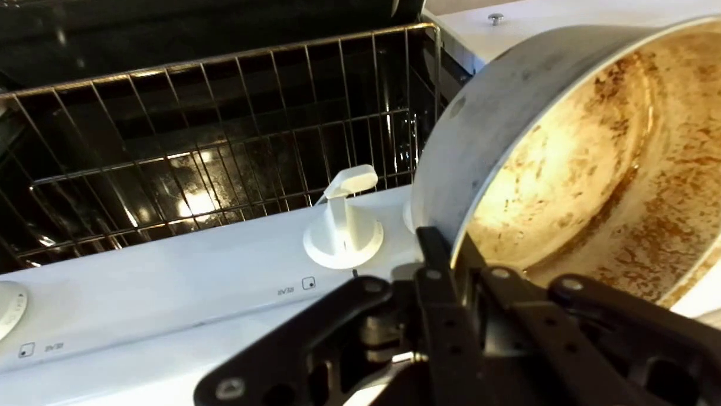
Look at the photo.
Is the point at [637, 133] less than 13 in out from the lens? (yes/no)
yes
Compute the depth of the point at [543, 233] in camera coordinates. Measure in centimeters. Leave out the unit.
23.6
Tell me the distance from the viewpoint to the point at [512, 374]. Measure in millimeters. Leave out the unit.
90
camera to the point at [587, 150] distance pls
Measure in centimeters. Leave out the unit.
21.6
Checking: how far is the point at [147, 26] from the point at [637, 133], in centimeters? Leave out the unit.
60.6
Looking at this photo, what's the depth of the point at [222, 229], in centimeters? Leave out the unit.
34.0
